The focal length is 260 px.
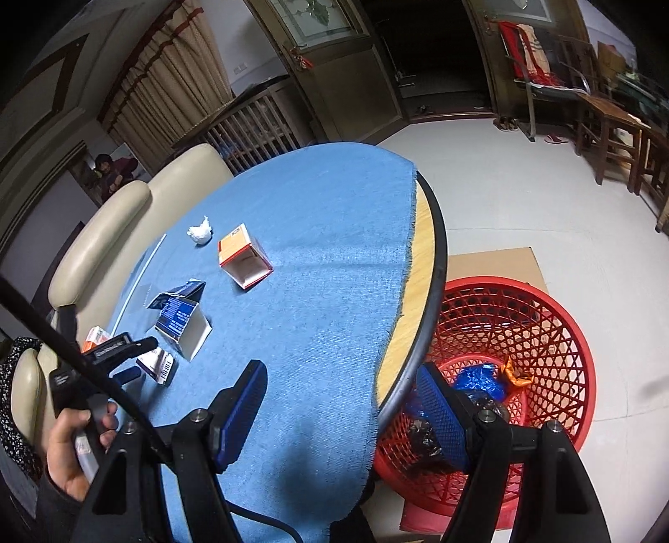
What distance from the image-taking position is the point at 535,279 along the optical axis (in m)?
0.345

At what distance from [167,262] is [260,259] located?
16.20 inches

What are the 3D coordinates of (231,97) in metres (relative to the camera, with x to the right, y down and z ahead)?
(-1.202, -2.192, 2.059)

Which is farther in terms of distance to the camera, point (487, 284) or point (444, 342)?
point (444, 342)

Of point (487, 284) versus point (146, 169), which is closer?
point (487, 284)

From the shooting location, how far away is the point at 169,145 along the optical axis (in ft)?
8.827

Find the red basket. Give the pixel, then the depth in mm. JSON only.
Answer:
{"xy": [556, 334], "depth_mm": 200}

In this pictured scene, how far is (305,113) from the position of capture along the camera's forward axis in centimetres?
174.9

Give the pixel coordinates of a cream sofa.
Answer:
[113,226]

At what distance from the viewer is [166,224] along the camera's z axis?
74.2cm

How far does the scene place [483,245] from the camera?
37.75 inches

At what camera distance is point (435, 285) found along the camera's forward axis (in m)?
0.218

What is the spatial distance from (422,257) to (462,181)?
133.8cm

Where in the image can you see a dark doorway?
[431, 50]

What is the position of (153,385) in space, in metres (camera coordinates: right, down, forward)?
(-0.274, 0.135, 0.289)

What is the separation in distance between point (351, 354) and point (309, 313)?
65 mm

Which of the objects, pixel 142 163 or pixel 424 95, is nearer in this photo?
pixel 424 95

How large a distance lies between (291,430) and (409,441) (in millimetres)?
155

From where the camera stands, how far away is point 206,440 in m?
0.065

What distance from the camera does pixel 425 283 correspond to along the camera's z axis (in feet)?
0.724
